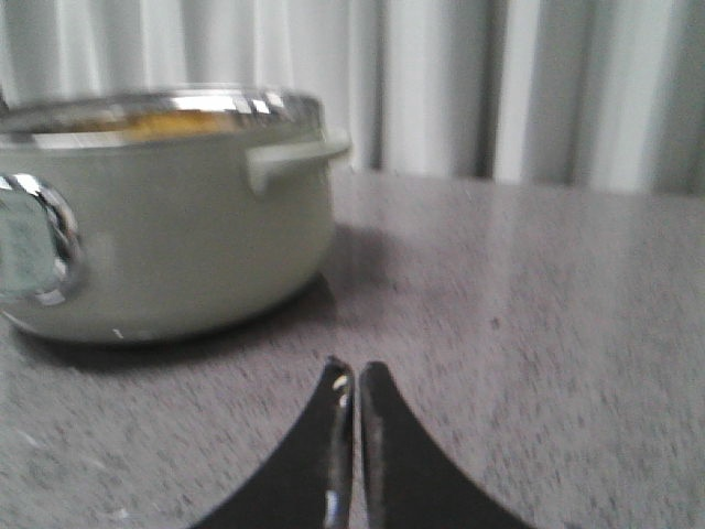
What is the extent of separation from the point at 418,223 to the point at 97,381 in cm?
32.6

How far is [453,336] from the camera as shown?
0.34m

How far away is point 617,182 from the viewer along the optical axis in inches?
25.13

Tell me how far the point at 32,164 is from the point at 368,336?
208 millimetres

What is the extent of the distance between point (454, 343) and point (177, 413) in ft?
0.54

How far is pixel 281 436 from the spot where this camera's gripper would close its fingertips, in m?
0.16

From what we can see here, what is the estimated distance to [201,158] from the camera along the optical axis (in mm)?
290

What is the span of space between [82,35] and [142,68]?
0.12 m

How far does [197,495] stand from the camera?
22.7 cm

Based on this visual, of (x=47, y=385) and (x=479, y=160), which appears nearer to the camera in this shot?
(x=47, y=385)

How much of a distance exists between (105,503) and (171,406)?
62mm

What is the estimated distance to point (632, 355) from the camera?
0.32 metres

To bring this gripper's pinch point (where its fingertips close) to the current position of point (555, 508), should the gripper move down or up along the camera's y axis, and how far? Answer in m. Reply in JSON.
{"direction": "down", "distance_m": 0.072}

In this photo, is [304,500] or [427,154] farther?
[427,154]

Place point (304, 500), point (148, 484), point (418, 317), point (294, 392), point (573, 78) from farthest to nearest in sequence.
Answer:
1. point (573, 78)
2. point (418, 317)
3. point (294, 392)
4. point (148, 484)
5. point (304, 500)

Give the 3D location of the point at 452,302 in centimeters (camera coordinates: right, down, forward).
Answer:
(6.7, 3.5, 38.0)

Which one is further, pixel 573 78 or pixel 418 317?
pixel 573 78

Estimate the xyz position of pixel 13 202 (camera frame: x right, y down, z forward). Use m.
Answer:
(-0.178, -0.026, 0.282)

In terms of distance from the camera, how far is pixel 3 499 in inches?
8.84

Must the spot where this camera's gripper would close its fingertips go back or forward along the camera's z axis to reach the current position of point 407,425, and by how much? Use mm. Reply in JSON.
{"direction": "back", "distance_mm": 32}

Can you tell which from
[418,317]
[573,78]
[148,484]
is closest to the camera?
[148,484]

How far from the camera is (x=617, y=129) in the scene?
0.62m

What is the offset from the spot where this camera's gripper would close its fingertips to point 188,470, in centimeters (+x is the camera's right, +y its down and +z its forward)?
(-7.5, 6.4, 12.3)

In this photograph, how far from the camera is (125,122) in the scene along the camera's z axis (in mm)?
477

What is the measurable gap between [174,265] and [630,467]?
247 millimetres

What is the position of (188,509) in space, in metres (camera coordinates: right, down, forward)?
(-0.068, 0.104, 0.220)

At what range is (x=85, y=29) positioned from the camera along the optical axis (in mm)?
877
